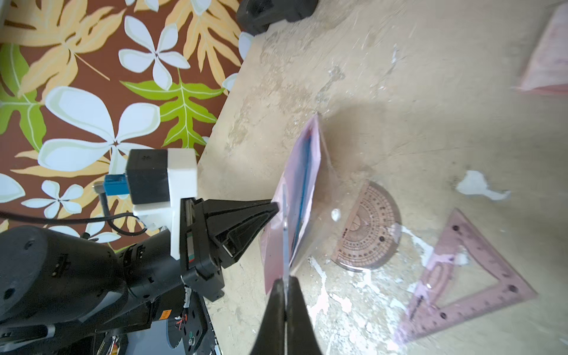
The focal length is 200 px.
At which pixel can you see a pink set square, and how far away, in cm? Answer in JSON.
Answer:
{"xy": [461, 277], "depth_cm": 16.2}

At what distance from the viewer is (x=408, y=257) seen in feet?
0.620

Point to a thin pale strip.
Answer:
[285, 233]

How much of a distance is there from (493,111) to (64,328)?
430mm

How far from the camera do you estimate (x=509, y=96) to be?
0.169m

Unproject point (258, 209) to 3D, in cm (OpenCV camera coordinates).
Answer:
(-2.7, 3.3, 22.3)

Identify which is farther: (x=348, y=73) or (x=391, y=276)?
(x=348, y=73)

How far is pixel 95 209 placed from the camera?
1.754ft

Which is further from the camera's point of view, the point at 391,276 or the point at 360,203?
the point at 360,203

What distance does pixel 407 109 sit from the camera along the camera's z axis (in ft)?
0.736

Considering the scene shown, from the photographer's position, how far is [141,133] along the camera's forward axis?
1.749ft

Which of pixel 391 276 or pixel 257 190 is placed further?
pixel 257 190

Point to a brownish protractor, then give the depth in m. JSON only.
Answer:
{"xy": [365, 227], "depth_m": 0.222}

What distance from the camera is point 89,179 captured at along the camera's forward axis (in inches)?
19.83

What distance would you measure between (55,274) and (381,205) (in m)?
0.276

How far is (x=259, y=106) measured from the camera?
441 mm

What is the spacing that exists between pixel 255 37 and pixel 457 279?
2.033 ft

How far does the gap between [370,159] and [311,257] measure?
0.137m

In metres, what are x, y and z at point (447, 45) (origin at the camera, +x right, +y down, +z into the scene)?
(0.177, -0.131, 0.212)

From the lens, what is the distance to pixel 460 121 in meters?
0.188
